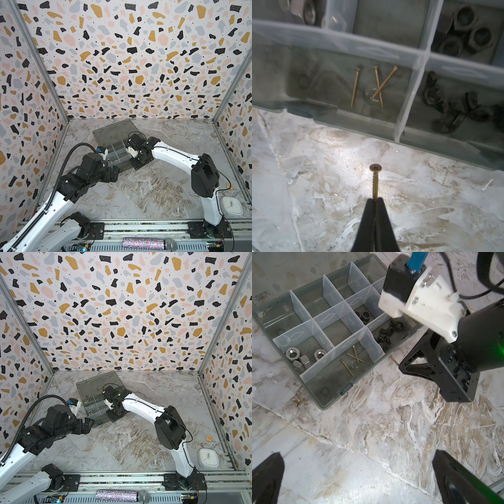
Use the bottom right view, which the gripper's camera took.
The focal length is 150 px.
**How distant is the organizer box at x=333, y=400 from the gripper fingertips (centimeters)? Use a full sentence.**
Measured from the fingertips, the organizer box at x=333, y=400 is 17.5 centimetres away.

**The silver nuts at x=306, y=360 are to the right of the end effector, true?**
no

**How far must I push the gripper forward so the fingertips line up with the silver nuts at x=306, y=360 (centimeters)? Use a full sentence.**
The fingertips would come level with the silver nuts at x=306, y=360 after a forward move of 19.8 centimetres.

